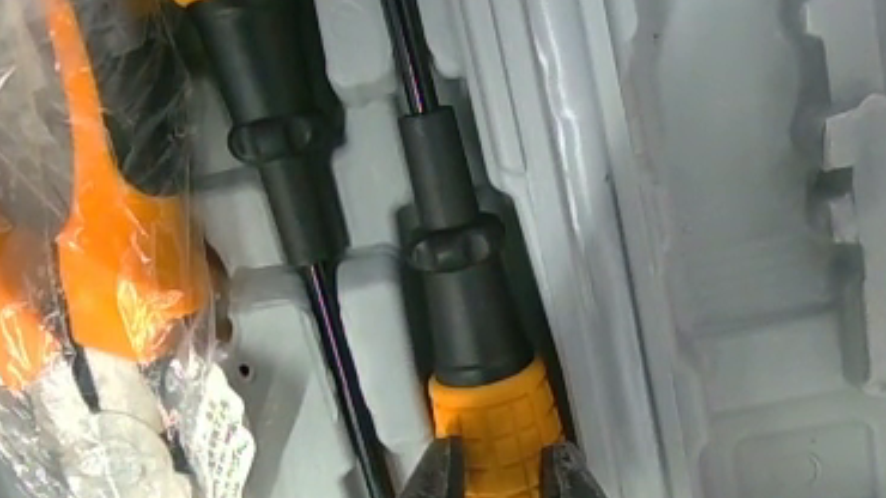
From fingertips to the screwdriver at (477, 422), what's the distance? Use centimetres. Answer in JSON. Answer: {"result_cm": 0.7}
